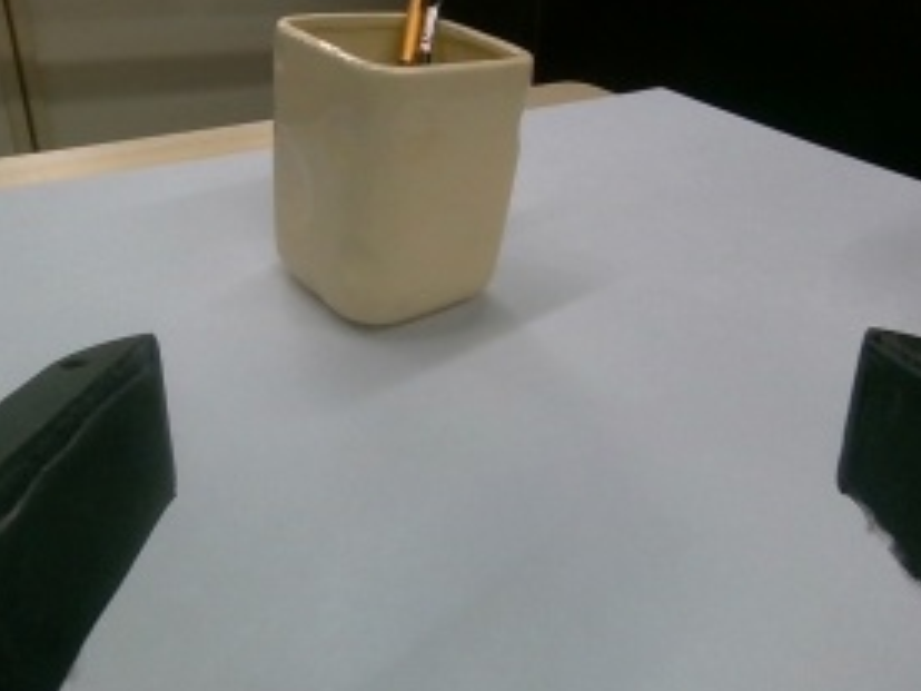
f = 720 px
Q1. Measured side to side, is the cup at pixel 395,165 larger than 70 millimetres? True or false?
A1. True.

